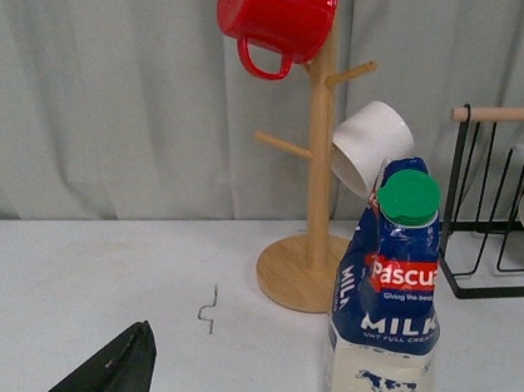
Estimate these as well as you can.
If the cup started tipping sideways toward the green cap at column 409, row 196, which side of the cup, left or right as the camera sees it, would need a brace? right
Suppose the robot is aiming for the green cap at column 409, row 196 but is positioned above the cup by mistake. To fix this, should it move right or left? right
